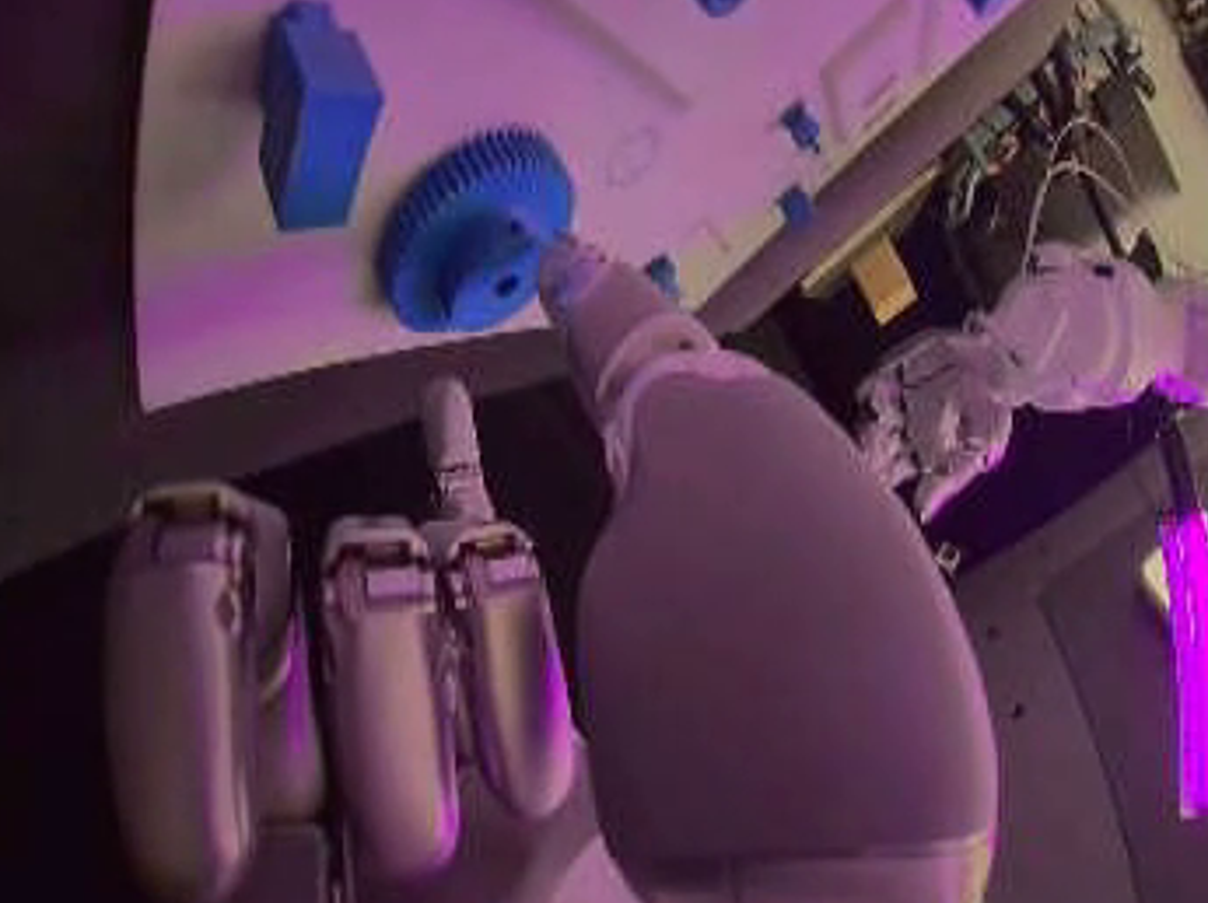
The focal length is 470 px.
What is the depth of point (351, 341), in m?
0.147
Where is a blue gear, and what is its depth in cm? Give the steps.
Location: (463, 246)
Endpoints: (425, 330), (525, 130)
Size in pixels = sqrt((525 - 425)^2 + (330 - 130)^2) = 224 px
True size: about 5.5 cm
Depth = focal length * true size / size in pixels = 470 * 5.5 / 224 = 11.5 cm
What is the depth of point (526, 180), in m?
0.115
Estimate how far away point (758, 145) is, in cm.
20.3
